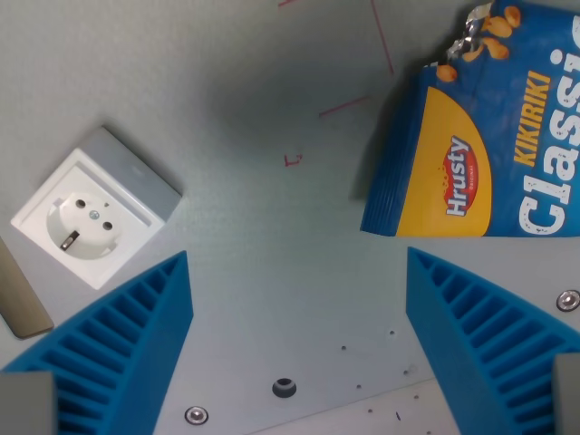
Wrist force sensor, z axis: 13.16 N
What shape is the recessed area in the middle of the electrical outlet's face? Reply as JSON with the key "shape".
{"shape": "round"}
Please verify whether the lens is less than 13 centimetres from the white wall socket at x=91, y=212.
no
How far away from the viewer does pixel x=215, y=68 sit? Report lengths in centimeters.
31.9 centimetres
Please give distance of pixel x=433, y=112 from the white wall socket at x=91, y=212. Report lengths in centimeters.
20.0 centimetres
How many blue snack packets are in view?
There is one blue snack packet.
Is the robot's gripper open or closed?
The gripper is open.
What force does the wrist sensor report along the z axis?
13.16 N
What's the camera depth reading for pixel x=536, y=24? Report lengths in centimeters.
28.1 centimetres
